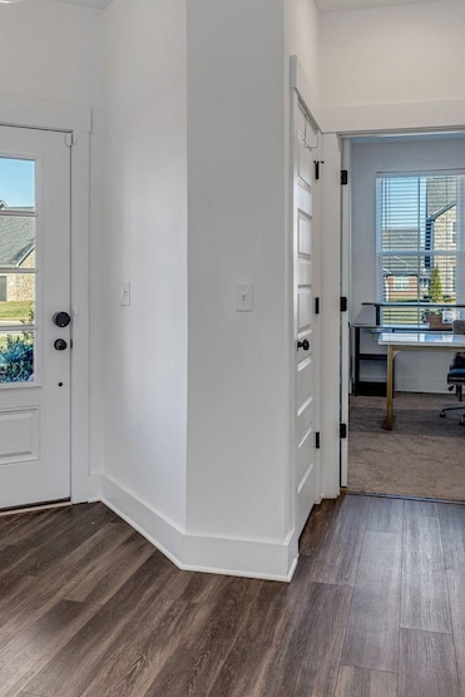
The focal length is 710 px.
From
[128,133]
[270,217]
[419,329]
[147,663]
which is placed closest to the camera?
[147,663]

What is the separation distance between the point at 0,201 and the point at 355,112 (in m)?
1.90

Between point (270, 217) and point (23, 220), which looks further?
point (23, 220)

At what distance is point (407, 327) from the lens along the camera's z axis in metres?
7.20

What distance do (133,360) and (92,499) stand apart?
0.90m

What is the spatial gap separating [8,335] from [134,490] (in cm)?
101

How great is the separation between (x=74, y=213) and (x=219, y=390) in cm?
139

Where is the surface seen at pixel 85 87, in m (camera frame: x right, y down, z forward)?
(-0.78, -1.39, 3.63)

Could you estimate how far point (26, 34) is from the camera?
3.46 m

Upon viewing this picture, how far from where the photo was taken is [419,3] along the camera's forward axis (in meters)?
3.57

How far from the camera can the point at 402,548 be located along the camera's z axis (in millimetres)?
3266

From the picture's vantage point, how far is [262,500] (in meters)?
2.93

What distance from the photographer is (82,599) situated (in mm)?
2727

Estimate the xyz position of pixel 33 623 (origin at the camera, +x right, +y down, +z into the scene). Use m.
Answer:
(-0.70, 0.95, 2.54)

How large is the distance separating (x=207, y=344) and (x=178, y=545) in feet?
2.82

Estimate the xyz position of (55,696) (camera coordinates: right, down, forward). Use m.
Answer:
(-0.51, 0.99, 2.12)

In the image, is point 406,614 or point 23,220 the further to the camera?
point 23,220

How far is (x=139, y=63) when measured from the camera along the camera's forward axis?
3.25 m

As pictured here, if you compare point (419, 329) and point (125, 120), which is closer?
point (125, 120)

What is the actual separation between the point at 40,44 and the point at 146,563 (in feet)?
8.46

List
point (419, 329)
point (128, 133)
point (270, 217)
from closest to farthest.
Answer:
point (270, 217)
point (128, 133)
point (419, 329)

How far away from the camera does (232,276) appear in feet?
9.45

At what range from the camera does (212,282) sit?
291cm
